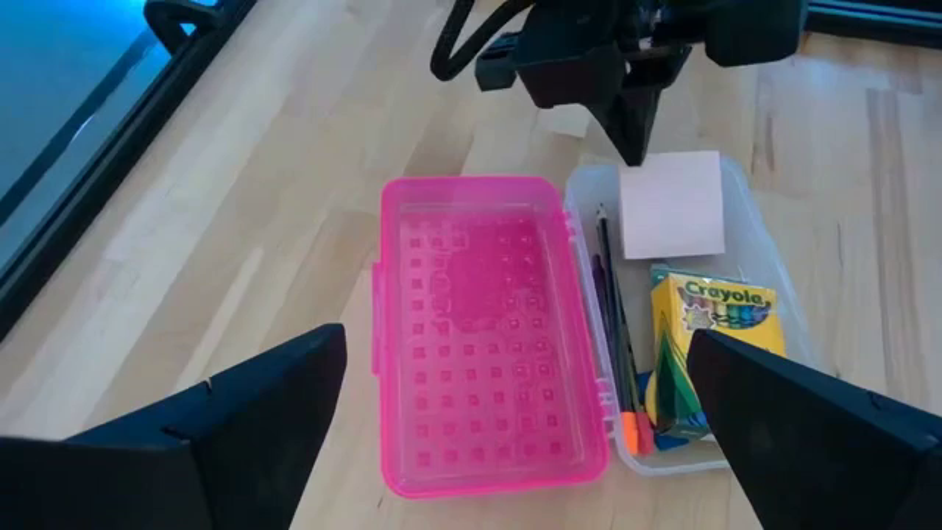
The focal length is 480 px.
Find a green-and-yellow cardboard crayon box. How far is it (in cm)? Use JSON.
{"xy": [698, 302], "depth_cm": 29.9}
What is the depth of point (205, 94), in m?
0.460
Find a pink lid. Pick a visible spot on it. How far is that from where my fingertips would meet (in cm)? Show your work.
Where the fingertips would meet: pixel (519, 353), depth ≈ 11.0 cm
Pink lid: pixel (482, 346), depth ≈ 33.4 cm
Ahead = object depth − fingertip depth = 33.4 − 11.0 = 22.4 cm
Right of the fingertips ≈ -0.5 cm
Down from the fingertips ≈ 3.4 cm
Distance = √(ahead² + right² + down²) = √(22.4² + (-0.5)² + 3.4²) = 22.7 cm
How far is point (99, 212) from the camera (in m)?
0.404
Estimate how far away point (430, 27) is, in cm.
49.0
